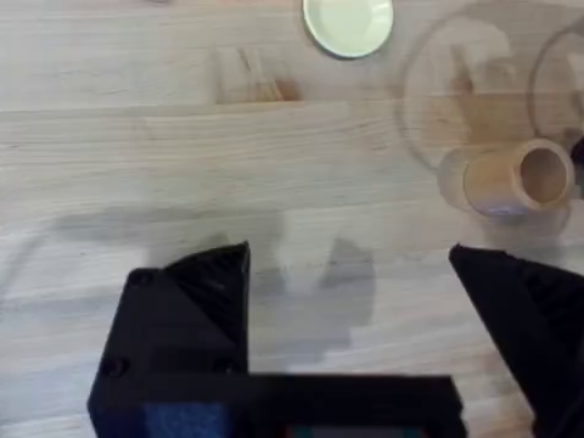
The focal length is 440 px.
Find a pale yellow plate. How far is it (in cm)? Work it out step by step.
Location: (348, 23)
Edges: (308, 29), (391, 29)
Apparent span = 391 − 308 = 83 px
Physical span ≈ 7.3 cm
Depth = focal length × physical span ÷ apparent span = 440 × 7.3 ÷ 83 = 38.7 cm
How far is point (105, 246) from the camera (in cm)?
33.8
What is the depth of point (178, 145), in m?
0.352
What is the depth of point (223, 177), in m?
0.358
